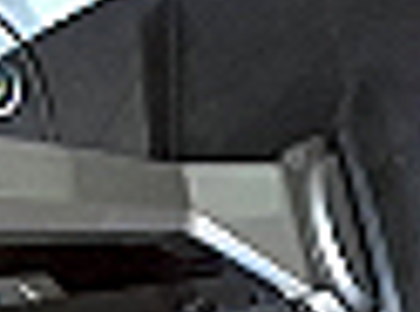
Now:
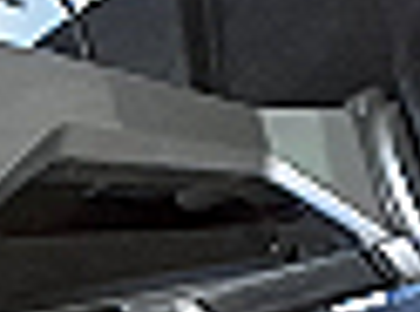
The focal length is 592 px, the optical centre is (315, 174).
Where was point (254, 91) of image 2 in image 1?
[207, 127]
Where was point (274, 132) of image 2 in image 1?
[198, 188]
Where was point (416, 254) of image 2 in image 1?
[341, 308]
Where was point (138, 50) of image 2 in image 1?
[99, 76]
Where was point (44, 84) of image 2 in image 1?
out of view
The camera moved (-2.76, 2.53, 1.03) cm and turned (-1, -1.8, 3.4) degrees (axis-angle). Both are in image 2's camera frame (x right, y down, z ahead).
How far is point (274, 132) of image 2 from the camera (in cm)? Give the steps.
In image 1: (198, 188)
Lens distortion: small
With the camera's turn undone = (198, 188) rotated by (1, 1.8, -3.4) degrees = (218, 184)
Parallax in x = 218 - 274 = -56 px
Pixels from centre = 218 - 315 = -97 px
Depth = (focal length · move right - pixels from centre · move ahead) / parallax = (592 · (-2.76) - (-97) · 1.03) / (-56) = (-1633.92 - (-99.91)) / (-56) = -1534.01 / (-56) = 27.4 cm
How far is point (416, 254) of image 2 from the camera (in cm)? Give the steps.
In image 1: (341, 308)
Lens distortion: small
With the camera's turn undone = (341, 308) rotated by (1, 1.8, -3.4) degrees = (367, 295)
Parallax in x = 367 - 416 = -49 px
Pixels from centre = 367 - 315 = 52 px
Depth = (focal length · move right - pixels from centre · move ahead) / parallax = (592 · (-2.76) - 52 · 1.03) / (-49) = (-1633.92 - 53.56) / (-49) = -1687.48 / (-49) = 34.4 cm
